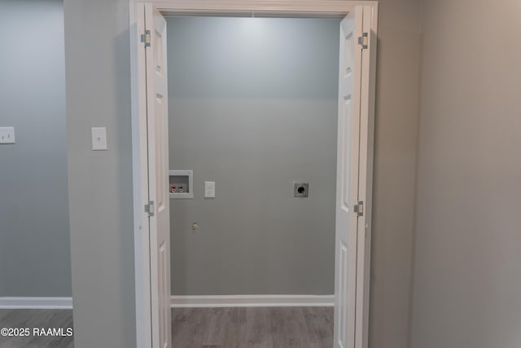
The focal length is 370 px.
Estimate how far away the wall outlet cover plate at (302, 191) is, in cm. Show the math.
Edge pixels: (293, 190), (308, 190)
Real span ≈ 12.8 cm
Span in the image = 308 - 293 = 15 px
Distance from the camera = focal length × real span / span in the image = 370 × 12.8 / 15 = 315.7 cm
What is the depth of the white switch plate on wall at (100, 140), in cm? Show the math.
Edge pixels: (98, 126), (99, 150)
Real span ≈ 13.3 cm
Span in the image = √((99 - 98)² + (150 - 126)²) = 24 px
Distance from the camera = focal length × real span / span in the image = 370 × 13.3 / 24 = 205.0 cm
